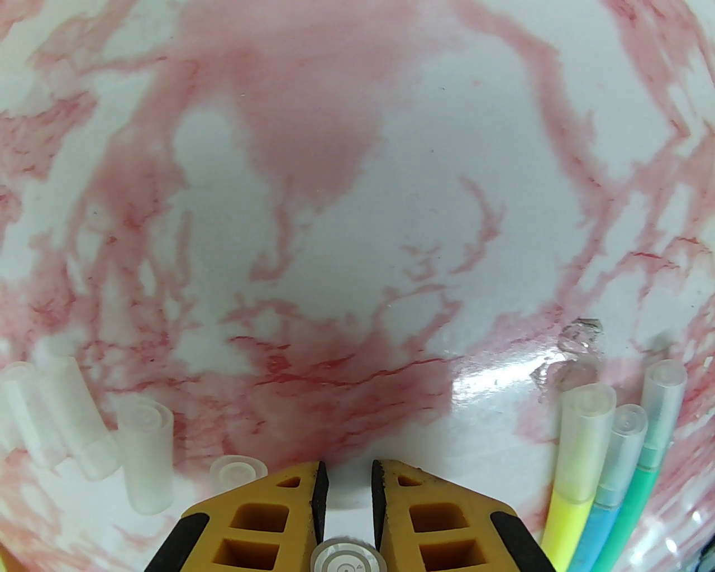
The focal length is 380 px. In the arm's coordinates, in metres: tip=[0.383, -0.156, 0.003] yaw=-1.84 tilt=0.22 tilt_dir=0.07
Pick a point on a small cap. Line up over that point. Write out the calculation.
Small cap: at (338, 554)
Going straight down, the gripper lands at: (326, 462)
Error right in the image ≈ 0.004 m
Error up in the image ≈ 0.007 m (measured in the arm's xy plane; from this camera angle, the point appears below the landing spot)
Image right, in the arm's axes = (cos(yaw), sin(yaw)) = (cos(-1.84), sin(-1.84)) = (-0.266, -0.964)
Image up, in the arm's axes = (-sin(yaw), cos(yaw)) = (0.964, -0.266)
Move = error right × image right + error up × image up = 0.004 × (-0.266, -0.964) + 0.007 × (0.964, -0.266) = (0.006, -0.006) m
Goal = tip + move = (0.383, -0.156) + (0.006, -0.006) = (0.389, -0.162) m
Length of the move = √(0.006² + (-0.006)²) = 0.008 m
Already lined up (within 0.02 m)? 0.008 < 0.02, so yes
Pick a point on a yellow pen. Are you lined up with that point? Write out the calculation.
Yellow pen: at (587, 406)
Going straight down, the gripper lands at: (326, 462)
Error right in the image ≈ 0.067 m
Error up in the image ≈ 0.019 m
Image right, in the arm's axes = (cos(yaw), sin(yaw)) = (cos(-1.84), sin(-1.84)) = (-0.266, -0.964)
Image up, in the arm's axes = (-sin(yaw), cos(yaw)) = (0.964, -0.266)
Move = error right × image right + error up × image up = 0.067 × (-0.266, -0.964) + 0.019 × (0.964, -0.266) = (0.000, -0.070) m
Goal = tip + move = (0.383, -0.156) + (0.000, -0.070) = (0.383, -0.226) m
Length of the move = √(0.000² + (-0.070)²) = 0.070 m
Lined up (within 0.02 m)? 0.070 ≥ 0.02, so no
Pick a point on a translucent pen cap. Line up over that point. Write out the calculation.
Translucent pen cap: at (629, 429)
Going straight down, the gripper lands at: (326, 462)
Error right in the image ≈ 0.089 m
Error up in the image ≈ 0.008 m
Image right, in the arm's axes = (cos(yaw), sin(yaw)) = (cos(-1.84), sin(-1.84)) = (-0.266, -0.964)
Image up, in the arm's axes = (-sin(yaw), cos(yaw)) = (0.964, -0.266)
Move = error right × image right + error up × image up = 0.089 × (-0.266, -0.964) + 0.008 × (0.964, -0.266) = (-0.016, -0.088) m
Goal = tip + move = (0.383, -0.156) + (-0.016, -0.088) = (0.367, -0.244) m
Length of the move = √((-0.016)² + (-0.088)²) = 0.089 m
Already lined up (within 0.02 m)? 0.089 ≥ 0.02, so no
